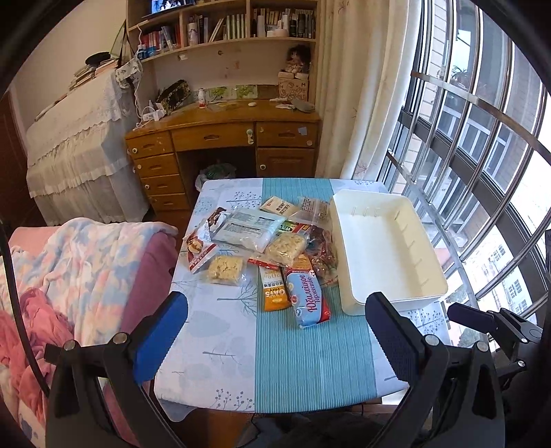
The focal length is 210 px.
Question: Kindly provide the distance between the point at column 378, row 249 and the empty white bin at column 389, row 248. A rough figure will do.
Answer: Approximately 4 centimetres.

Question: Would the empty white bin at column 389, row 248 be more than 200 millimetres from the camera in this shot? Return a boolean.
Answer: True

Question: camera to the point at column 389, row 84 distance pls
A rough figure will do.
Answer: Approximately 40 centimetres.

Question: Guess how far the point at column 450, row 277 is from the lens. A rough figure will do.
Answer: Approximately 44 centimetres.

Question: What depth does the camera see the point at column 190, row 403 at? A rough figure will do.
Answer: Approximately 27 centimetres.

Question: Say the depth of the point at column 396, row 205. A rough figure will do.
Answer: Approximately 55 centimetres.

